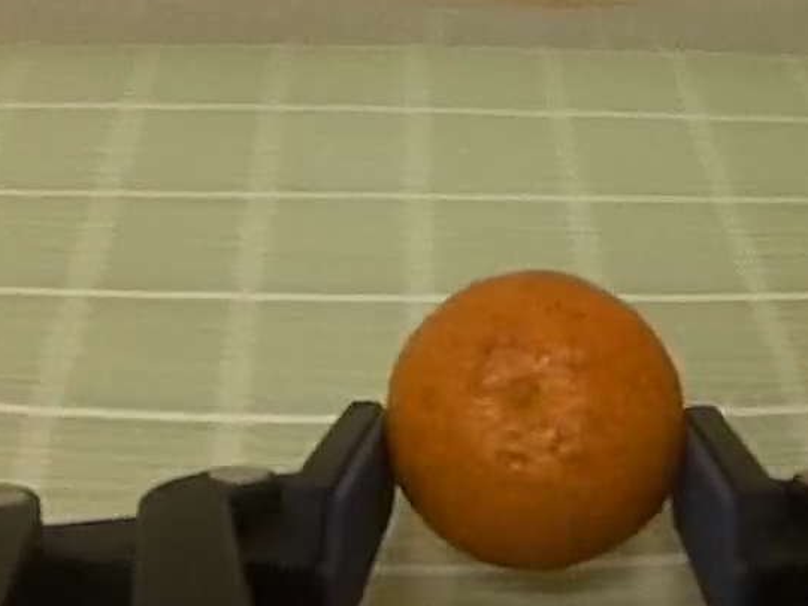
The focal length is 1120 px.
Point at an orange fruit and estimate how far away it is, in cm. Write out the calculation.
Position in the image: (536, 402)
Edges: (387, 420), (683, 420)
Apparent span = 683 − 387 = 296 px
Real span ≈ 3.9 cm
Distance = focal length × real span ÷ apparent span = 1120 × 3.9 ÷ 296 = 14.8 cm
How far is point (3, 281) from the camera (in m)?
0.224
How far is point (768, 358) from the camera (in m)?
0.229
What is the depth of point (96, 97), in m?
0.281
